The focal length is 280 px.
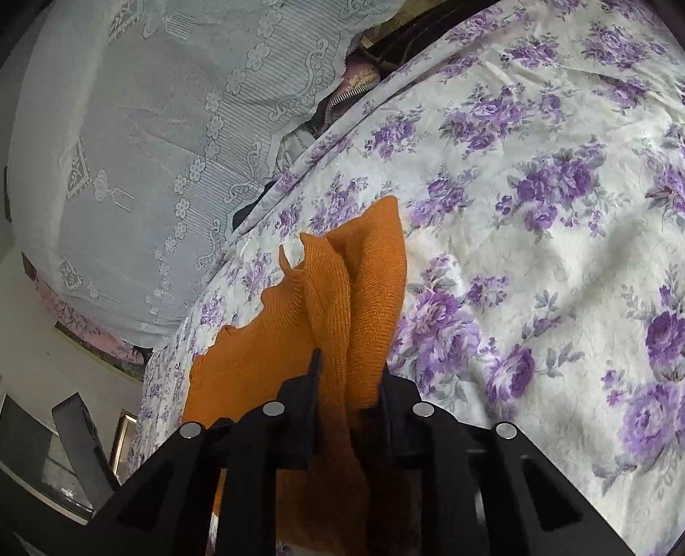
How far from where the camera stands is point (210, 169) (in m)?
0.51

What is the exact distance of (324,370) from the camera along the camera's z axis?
106mm

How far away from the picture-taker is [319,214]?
278mm

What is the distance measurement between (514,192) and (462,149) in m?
0.07

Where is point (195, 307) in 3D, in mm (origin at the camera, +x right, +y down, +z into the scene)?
(-325, 63, 545)

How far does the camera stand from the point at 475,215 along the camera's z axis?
0.433 feet

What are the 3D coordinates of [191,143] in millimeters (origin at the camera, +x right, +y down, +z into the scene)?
(-317, -284, 465)

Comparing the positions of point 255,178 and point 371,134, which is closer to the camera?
point 371,134

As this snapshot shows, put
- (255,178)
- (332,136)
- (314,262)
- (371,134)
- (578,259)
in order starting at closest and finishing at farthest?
1. (578,259)
2. (314,262)
3. (371,134)
4. (332,136)
5. (255,178)

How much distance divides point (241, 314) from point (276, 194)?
0.17 metres

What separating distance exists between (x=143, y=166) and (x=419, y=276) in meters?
0.67

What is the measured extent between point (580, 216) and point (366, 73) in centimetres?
44.8

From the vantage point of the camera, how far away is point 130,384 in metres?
1.31

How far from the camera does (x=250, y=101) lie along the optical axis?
39.7 cm

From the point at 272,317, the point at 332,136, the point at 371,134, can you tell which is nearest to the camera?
the point at 272,317

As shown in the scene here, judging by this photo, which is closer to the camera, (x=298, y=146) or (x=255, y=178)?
(x=298, y=146)

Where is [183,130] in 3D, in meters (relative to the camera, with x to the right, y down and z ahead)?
(-0.330, -0.309, 0.441)

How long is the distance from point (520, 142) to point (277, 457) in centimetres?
18.9

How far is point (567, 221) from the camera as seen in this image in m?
0.08

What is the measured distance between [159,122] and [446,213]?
0.60m

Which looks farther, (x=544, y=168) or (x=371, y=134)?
(x=371, y=134)

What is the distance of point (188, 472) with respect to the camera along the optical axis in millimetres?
49

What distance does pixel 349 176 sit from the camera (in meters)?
0.25
